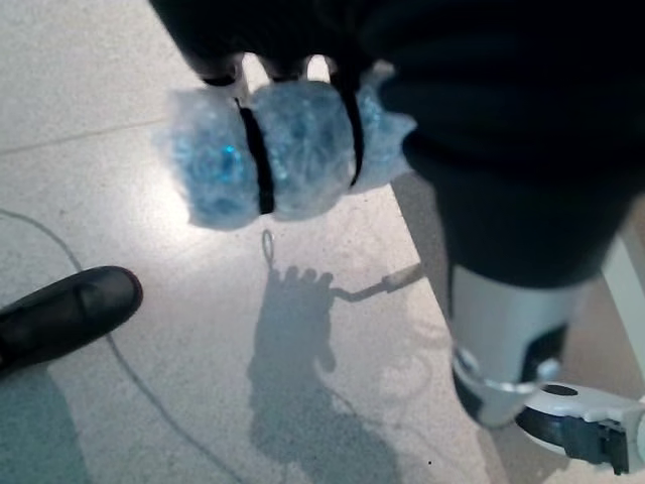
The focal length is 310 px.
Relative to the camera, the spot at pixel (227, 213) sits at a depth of 93 millimetres.
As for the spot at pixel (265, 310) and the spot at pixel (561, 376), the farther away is the spot at pixel (561, 376).
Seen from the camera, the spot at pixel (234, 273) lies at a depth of 383 millimetres.
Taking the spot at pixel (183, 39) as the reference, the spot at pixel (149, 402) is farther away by 257 millimetres.
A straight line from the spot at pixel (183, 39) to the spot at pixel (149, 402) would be 368 millimetres long.
